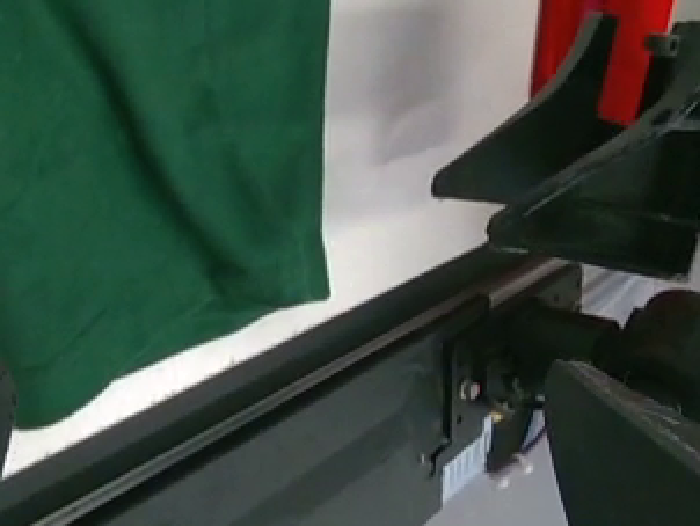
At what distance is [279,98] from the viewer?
1.263ft

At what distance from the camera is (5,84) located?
0.268 metres

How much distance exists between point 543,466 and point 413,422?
9.12 inches

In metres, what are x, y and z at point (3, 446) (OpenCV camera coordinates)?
(-0.056, 0.030, 0.143)

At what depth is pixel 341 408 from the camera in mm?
483

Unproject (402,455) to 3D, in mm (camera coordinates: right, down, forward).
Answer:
(30, 114, 541)

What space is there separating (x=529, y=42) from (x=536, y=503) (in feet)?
1.200

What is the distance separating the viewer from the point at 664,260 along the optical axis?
378 millimetres

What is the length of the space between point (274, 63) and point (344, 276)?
0.422ft

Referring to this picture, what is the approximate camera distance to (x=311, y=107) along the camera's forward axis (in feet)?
1.326

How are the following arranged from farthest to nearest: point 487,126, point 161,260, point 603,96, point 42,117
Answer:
point 487,126, point 603,96, point 161,260, point 42,117

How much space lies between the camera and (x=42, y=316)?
0.969 feet

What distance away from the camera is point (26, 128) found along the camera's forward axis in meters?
0.282

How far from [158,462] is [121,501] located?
2.4 centimetres

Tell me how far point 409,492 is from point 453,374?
0.077m

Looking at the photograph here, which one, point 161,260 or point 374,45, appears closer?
point 161,260

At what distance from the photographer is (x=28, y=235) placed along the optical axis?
28.9 cm

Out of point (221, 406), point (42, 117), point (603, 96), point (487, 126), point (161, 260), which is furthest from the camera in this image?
point (487, 126)

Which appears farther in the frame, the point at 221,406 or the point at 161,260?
the point at 221,406

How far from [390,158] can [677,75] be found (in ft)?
0.524

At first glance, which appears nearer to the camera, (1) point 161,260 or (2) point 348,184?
(1) point 161,260

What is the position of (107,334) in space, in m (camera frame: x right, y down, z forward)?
(-0.088, 0.026, 0.322)

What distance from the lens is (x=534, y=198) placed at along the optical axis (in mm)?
383
